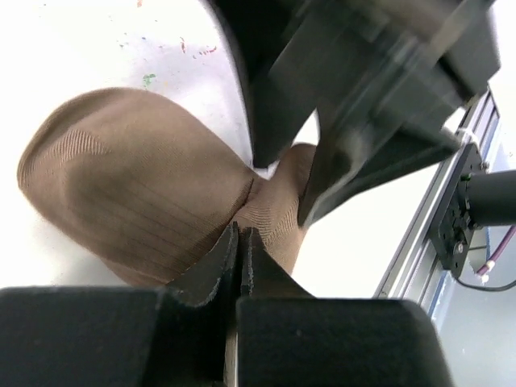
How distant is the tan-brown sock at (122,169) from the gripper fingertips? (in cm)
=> 6.0 centimetres
